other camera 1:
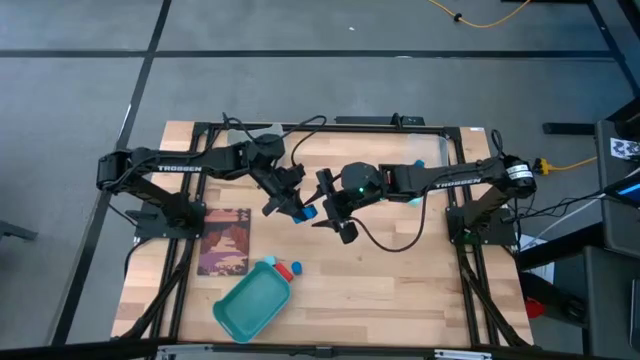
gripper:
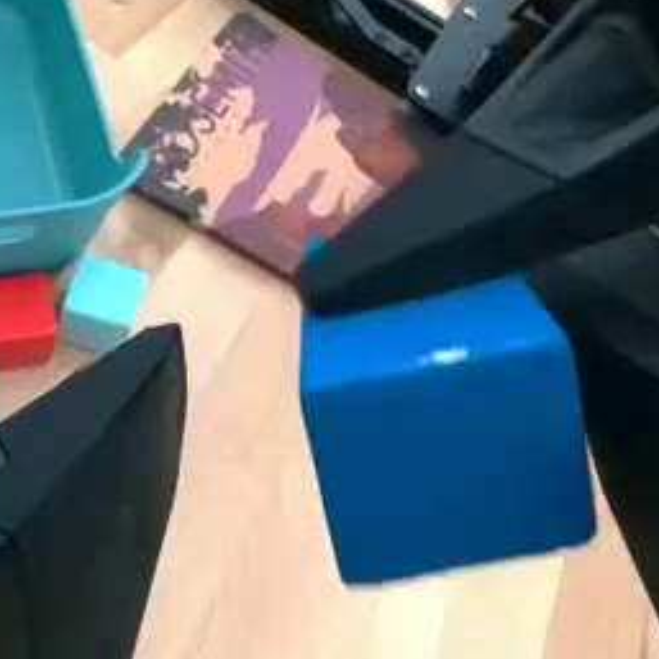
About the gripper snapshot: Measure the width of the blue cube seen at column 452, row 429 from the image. 3.0 cm
